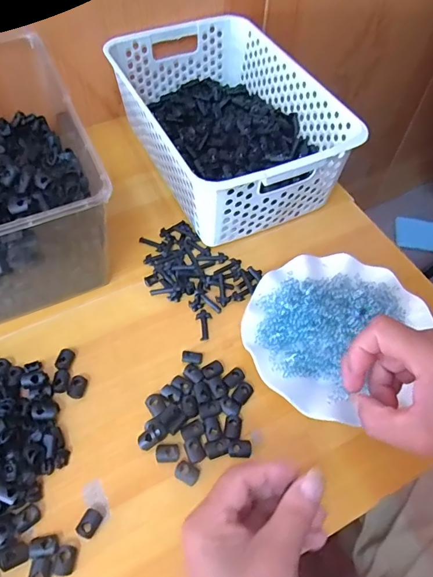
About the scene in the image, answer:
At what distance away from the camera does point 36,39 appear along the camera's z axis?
49.5cm

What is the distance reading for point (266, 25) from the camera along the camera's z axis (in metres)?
0.644

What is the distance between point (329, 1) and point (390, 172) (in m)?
0.734

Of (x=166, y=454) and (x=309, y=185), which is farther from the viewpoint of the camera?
(x=309, y=185)

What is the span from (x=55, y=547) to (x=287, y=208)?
1.298 ft

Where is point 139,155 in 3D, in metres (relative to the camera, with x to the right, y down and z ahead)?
(-0.106, -0.184, 0.596)

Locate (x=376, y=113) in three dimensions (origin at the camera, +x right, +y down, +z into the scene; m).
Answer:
(0.457, -0.498, 1.228)

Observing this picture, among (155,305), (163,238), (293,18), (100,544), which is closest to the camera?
(100,544)

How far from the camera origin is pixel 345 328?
43.2 cm

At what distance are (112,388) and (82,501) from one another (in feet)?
0.324

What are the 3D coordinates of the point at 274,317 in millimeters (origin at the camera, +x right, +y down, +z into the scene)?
(57, 29, 429)

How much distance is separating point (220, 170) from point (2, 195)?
24.6 centimetres

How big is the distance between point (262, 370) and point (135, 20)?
1.579ft

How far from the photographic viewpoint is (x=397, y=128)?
47.87 inches

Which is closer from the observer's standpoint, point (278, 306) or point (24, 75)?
point (278, 306)

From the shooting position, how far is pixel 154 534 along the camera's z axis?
1.152 feet

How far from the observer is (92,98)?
0.612 m

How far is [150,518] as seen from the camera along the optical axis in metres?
0.356

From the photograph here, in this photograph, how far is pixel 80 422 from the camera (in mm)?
395

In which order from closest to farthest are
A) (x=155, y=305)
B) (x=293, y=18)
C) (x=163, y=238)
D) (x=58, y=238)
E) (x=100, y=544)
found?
(x=100, y=544) → (x=58, y=238) → (x=155, y=305) → (x=163, y=238) → (x=293, y=18)

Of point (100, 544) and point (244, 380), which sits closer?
point (100, 544)

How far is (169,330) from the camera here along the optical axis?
17.67 inches

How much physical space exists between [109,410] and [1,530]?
120 mm
